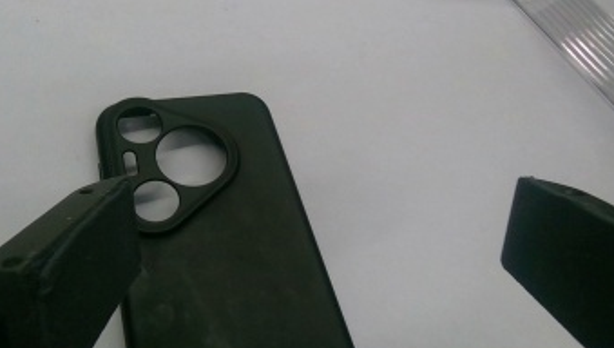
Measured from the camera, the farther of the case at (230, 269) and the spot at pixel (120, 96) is the spot at pixel (120, 96).
